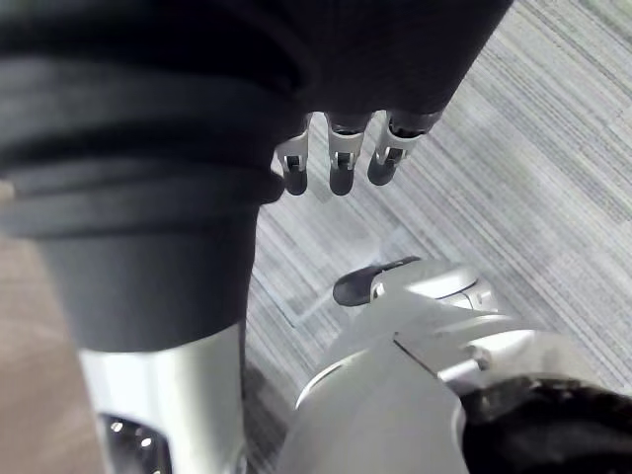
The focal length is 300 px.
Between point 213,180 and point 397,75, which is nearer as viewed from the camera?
point 213,180

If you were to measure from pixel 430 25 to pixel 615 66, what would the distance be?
695 mm

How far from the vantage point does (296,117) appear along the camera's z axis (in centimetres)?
6.3

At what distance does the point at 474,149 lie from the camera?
0.534m

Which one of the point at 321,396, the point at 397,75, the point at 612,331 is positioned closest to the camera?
the point at 397,75

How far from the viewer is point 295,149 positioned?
15.3 centimetres

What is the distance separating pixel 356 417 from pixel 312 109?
0.098 m

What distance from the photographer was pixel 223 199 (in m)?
0.054

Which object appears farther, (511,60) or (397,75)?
(511,60)

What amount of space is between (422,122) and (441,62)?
3.6 cm

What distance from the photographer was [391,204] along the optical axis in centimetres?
56.5

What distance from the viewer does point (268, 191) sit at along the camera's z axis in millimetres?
62

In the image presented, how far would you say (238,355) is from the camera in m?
0.070

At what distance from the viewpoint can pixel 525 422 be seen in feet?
0.296

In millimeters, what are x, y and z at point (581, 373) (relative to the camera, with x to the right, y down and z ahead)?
(107, 49, 115)

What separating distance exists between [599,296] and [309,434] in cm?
60.0

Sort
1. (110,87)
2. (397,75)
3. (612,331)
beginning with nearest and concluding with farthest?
(110,87)
(397,75)
(612,331)

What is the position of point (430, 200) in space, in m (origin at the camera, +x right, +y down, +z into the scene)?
(0.224, -0.087, 0.548)

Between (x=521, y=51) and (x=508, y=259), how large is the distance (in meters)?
0.369

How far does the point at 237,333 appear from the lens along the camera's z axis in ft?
0.224

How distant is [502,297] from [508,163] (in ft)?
0.766

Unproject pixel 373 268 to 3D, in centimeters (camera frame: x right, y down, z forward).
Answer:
(12.3, 3.7, 56.0)
